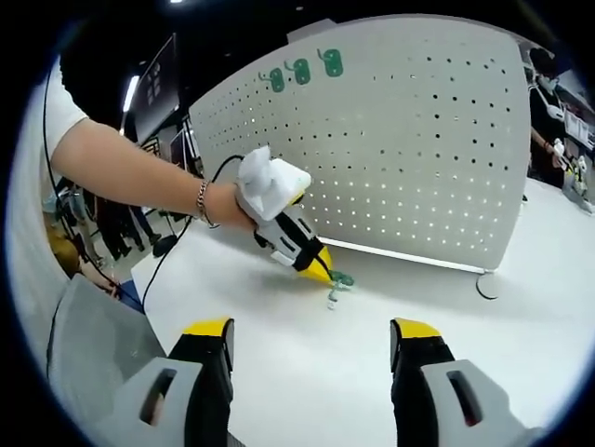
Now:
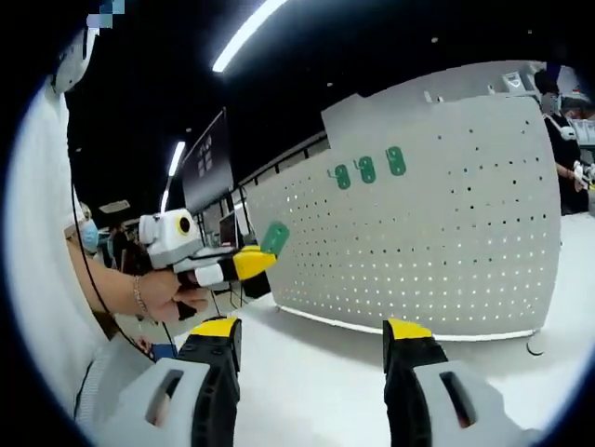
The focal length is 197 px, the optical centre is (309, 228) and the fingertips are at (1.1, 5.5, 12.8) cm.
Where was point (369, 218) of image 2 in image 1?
[303, 119]
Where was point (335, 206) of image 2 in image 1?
[269, 109]
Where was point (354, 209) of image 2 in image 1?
[289, 112]
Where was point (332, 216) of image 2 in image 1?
[267, 119]
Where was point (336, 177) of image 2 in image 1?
[270, 80]
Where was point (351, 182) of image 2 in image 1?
[285, 84]
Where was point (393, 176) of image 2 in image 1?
[329, 77]
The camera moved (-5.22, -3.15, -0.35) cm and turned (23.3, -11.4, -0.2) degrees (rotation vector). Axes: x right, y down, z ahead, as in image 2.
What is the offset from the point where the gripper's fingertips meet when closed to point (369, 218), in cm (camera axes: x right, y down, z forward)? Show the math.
Same point in image 1: (303, 119)
Lens distortion: too large to triangulate
Depth ≈ 32.4 cm
Right of the camera ≈ 10.3 cm
Down from the camera ≈ -1.8 cm
Offset = (right, down, depth) - fingertips = (10.3, -1.8, 32.4) - (1.1, 5.5, 12.8) = (9.2, -7.3, 19.6) cm
Between the fingers? no
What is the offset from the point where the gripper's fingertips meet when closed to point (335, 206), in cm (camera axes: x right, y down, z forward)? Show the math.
Same point in image 1: (269, 109)
Lens distortion: too large to triangulate
Depth ≈ 36.7 cm
Right of the camera ≈ 4.9 cm
Down from the camera ≈ -4.3 cm
Offset = (right, down, depth) - fingertips = (4.9, -4.3, 36.7) - (1.1, 5.5, 12.8) = (3.8, -9.8, 23.9) cm
Between the fingers? no
